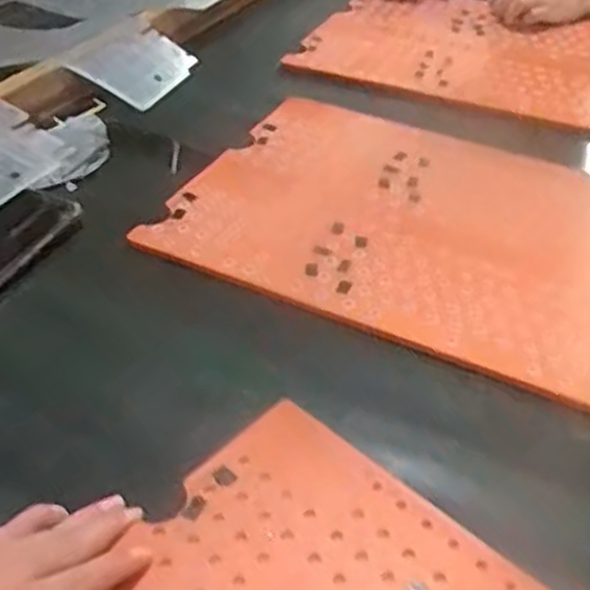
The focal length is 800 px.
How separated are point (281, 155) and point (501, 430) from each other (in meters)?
0.37

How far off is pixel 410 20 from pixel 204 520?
794 millimetres

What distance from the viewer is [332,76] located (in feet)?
2.94

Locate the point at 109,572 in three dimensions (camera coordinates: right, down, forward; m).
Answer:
(-0.096, 0.145, 0.431)

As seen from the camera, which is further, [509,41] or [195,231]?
[509,41]

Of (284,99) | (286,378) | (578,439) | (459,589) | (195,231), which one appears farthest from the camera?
(284,99)

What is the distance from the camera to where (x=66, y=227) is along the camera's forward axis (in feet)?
2.27

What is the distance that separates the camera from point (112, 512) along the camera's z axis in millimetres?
476

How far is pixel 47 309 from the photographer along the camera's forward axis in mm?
623

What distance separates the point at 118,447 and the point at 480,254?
0.31m

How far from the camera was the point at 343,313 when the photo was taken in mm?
601

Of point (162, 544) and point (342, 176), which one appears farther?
point (342, 176)

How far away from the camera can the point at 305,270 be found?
63.0 cm

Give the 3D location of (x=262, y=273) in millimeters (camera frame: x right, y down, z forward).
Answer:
(-25, -18, 640)

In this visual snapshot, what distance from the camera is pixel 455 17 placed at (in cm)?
103.1

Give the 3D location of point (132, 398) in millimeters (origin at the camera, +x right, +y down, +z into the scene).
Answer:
(-110, 70, 558)

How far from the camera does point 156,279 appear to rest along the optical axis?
2.066 feet

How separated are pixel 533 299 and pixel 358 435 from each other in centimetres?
18.0

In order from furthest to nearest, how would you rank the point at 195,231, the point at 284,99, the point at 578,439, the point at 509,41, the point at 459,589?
1. the point at 509,41
2. the point at 284,99
3. the point at 195,231
4. the point at 578,439
5. the point at 459,589

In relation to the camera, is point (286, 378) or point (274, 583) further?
point (286, 378)

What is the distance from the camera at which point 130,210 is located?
2.352ft

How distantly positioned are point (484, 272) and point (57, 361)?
1.066 ft

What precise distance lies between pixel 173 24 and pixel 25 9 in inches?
9.36
